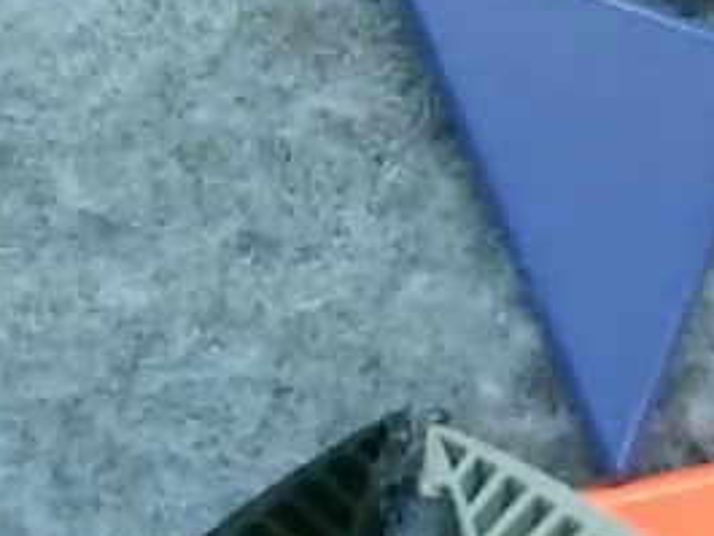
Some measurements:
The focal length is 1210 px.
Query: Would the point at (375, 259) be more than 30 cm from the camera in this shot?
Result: no
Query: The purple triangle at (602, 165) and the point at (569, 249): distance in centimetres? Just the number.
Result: 0.9
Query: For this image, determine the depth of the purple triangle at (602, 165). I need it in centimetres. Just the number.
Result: 12.4
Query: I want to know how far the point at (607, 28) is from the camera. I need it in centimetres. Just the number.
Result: 12.5
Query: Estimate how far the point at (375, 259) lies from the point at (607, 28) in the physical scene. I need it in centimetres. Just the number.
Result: 3.6
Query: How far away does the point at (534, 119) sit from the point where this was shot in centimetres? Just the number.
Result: 12.6
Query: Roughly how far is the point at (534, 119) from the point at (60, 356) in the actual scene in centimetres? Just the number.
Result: 6.1
